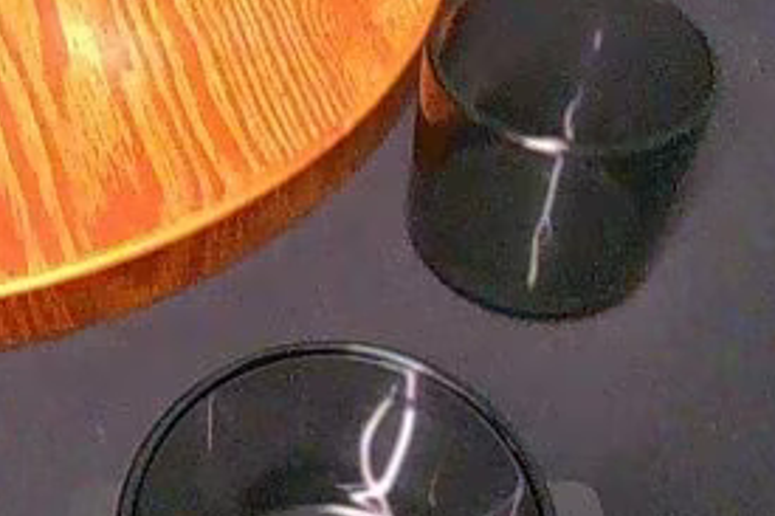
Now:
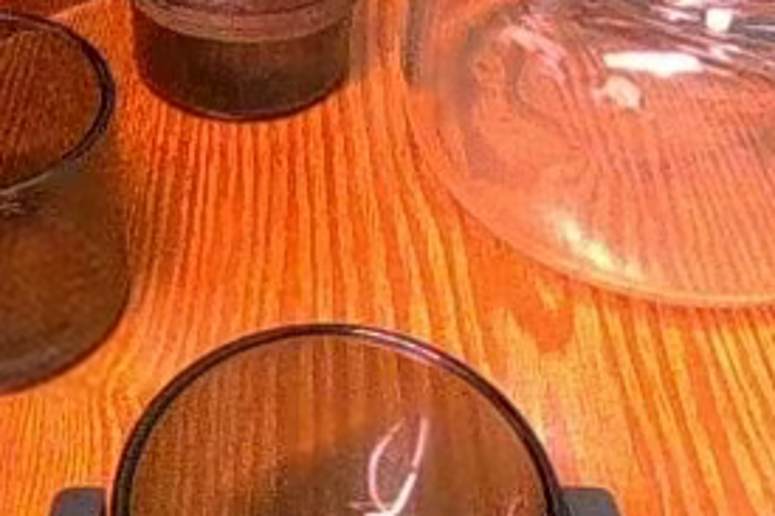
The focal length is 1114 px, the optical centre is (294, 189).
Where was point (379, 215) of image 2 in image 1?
out of view
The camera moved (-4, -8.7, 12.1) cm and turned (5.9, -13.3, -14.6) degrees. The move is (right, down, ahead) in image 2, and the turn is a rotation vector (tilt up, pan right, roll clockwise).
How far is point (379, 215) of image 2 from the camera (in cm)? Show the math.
In image 1: out of view, so can't triangulate
Estimated depth ≈ 28.9 cm
